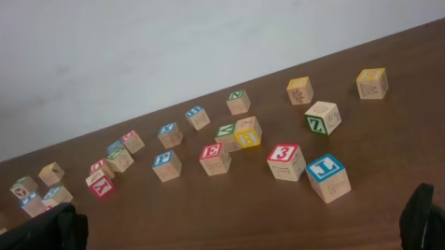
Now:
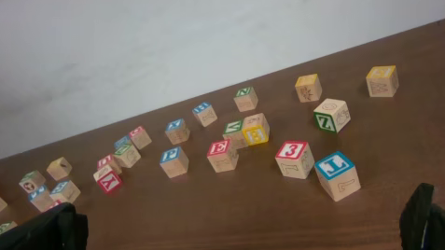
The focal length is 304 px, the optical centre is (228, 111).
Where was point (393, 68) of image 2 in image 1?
[382, 70]
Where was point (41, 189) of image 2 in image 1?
[33, 195]
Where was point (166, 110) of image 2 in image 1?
[159, 114]
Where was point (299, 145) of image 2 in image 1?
[291, 147]
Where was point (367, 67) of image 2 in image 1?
[357, 70]
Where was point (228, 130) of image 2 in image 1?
[220, 133]
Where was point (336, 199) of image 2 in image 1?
[327, 201]
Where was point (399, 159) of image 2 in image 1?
[389, 160]
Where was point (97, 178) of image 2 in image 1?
[89, 183]
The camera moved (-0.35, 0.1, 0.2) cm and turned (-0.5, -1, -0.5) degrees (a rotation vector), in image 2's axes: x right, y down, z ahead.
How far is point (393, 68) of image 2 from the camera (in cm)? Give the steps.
Same point in image 1: (382, 70)
Lens distortion: small
Without the rotation = (382, 70) rotated by (0.5, 1, 0.5) degrees = (389, 68)
Shift in x = 389 - 393 = -4 px, too small to triangulate
Depth ≈ 39.9 cm
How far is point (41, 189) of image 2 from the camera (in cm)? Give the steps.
Same point in image 1: (33, 195)
Lens distortion: small
Without the rotation = (33, 195) rotated by (0.5, 1, 0.5) degrees = (40, 190)
Shift in x = 40 - 41 = -1 px, too small to triangulate
Depth ≈ 54.1 cm
